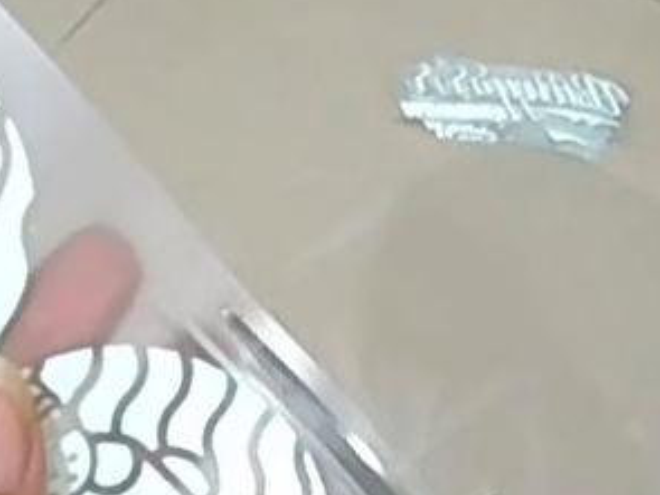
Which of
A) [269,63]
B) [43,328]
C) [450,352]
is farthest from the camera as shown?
[269,63]

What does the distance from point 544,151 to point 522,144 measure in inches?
0.45

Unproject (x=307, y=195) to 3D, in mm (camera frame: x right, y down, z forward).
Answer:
(-11, -25, 691)

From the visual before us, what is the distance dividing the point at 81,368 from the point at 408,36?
547mm

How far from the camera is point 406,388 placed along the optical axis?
0.632 m

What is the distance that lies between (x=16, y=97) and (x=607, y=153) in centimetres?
51.1

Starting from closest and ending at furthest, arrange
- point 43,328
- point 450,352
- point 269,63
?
point 43,328
point 450,352
point 269,63

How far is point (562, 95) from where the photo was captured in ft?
2.333

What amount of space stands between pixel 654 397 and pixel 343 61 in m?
0.240

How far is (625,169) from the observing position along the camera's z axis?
696 millimetres

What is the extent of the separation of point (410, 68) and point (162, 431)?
1.714ft

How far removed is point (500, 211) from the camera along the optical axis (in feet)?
2.244

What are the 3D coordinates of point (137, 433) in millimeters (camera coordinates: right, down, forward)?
(-31, 30, 229)

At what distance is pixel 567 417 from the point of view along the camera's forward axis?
63.3cm

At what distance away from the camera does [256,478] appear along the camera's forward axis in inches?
9.01

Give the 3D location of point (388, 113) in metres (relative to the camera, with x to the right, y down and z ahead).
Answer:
(0.030, -0.069, 0.720)

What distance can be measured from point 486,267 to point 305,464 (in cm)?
44.5

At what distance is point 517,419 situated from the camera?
24.80 inches

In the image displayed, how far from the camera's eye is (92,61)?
0.721m

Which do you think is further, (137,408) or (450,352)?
(450,352)

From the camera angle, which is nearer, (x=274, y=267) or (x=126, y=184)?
(x=126, y=184)

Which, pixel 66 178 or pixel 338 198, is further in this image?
pixel 338 198

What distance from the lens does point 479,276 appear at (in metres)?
0.664
